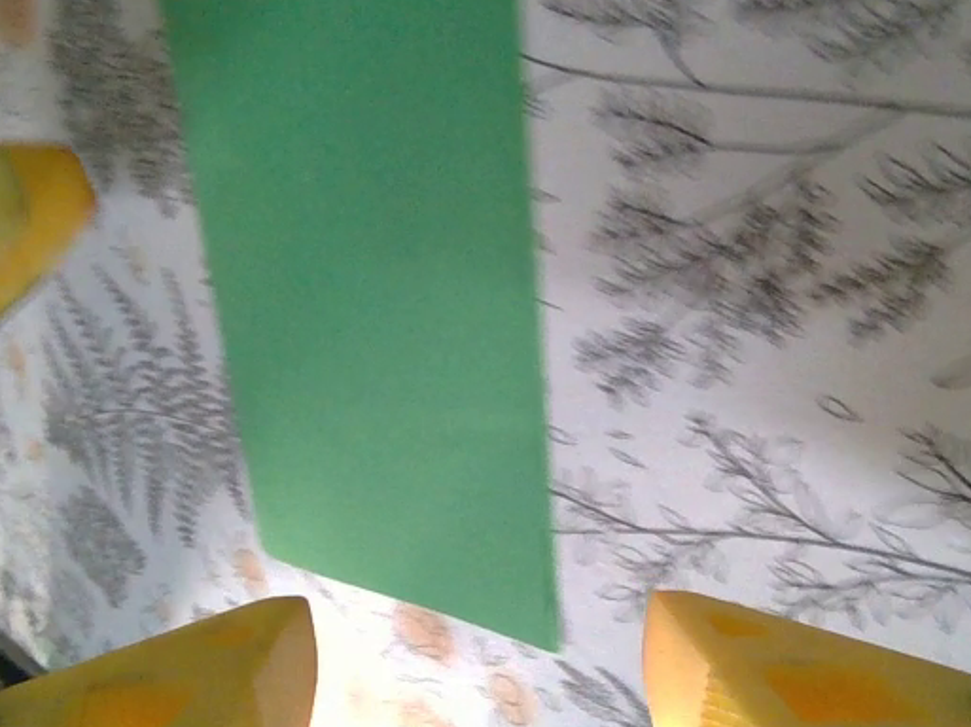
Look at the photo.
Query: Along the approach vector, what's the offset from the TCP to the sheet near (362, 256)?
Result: 8.5 centimetres
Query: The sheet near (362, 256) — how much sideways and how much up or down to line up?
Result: 2.4 centimetres left and 2.2 centimetres up
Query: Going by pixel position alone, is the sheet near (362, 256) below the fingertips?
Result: no
